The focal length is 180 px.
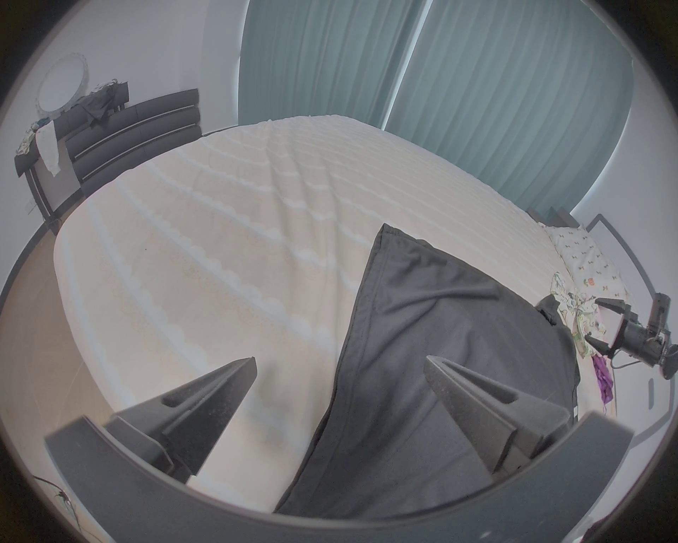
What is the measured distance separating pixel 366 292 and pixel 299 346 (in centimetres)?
8.6

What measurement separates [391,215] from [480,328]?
0.748 feet

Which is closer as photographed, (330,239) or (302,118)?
(330,239)

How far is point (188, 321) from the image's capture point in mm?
135

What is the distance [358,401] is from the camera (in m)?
0.125

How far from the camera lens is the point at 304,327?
16.2cm

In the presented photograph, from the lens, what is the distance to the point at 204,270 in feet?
0.554

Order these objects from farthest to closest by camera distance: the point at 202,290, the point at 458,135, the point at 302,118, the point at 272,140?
1. the point at 458,135
2. the point at 302,118
3. the point at 272,140
4. the point at 202,290

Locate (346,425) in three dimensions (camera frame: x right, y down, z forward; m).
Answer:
(0.007, 0.114, 0.111)

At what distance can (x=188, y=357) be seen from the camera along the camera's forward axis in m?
0.118

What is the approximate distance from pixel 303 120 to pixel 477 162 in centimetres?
130.0

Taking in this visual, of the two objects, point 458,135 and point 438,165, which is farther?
point 458,135

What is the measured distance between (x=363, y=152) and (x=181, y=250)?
0.551 m

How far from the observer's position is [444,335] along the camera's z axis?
18.5 cm

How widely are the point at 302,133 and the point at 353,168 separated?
0.952 ft

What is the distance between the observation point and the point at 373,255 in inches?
8.89

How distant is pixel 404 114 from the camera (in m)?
1.048

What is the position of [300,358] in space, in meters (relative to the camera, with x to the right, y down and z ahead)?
(-0.031, 0.073, 0.145)

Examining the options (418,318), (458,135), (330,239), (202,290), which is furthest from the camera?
(458,135)

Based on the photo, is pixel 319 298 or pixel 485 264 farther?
pixel 485 264

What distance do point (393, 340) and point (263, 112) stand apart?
2.161 m

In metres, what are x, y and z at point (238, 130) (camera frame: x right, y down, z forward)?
(-0.309, -0.440, 0.441)

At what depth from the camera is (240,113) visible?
141.8 centimetres
